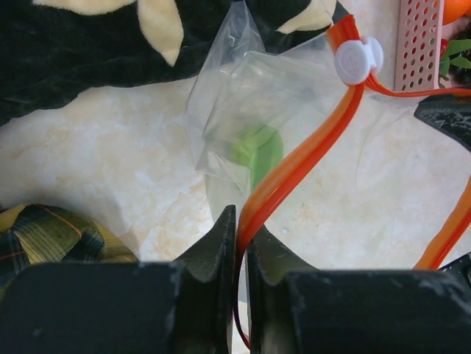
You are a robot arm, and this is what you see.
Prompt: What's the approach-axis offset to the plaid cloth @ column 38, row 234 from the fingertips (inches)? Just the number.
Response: 2

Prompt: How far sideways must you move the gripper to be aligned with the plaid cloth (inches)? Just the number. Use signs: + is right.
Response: -8

